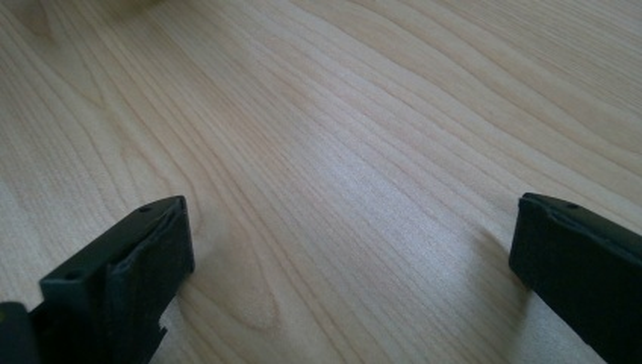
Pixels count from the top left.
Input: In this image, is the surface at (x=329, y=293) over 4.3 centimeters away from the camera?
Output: Yes.
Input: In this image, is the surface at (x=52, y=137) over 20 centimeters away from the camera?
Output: No.
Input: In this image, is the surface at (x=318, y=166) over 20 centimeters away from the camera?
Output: No.
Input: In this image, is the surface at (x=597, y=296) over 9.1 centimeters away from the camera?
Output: No.
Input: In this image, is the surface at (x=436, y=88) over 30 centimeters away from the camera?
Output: No.
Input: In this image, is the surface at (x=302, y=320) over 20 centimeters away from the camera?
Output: No.
